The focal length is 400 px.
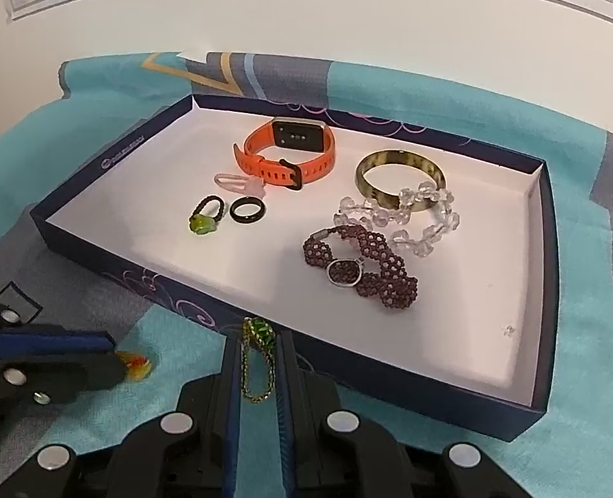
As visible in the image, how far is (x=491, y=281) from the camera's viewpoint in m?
0.202

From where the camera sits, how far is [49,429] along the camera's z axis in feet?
0.467

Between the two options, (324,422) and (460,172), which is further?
(460,172)

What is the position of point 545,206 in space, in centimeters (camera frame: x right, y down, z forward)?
(15.0, -2.6, 21.3)

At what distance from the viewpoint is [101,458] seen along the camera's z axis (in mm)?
68

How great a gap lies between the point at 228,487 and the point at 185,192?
0.744 ft

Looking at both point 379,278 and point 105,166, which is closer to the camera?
point 379,278

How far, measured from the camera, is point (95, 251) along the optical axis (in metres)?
0.191

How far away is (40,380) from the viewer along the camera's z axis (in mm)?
115

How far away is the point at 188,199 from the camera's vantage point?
0.260 m

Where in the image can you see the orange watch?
[285,155]

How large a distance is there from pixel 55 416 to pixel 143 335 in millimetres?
62

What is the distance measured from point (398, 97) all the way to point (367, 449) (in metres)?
0.308

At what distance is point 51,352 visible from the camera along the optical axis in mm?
132

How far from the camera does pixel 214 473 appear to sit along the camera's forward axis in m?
0.068

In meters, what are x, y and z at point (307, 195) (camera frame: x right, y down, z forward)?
(0.001, -0.035, 0.257)

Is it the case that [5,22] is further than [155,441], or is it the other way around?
[5,22]

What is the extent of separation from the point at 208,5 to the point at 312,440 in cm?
42.2
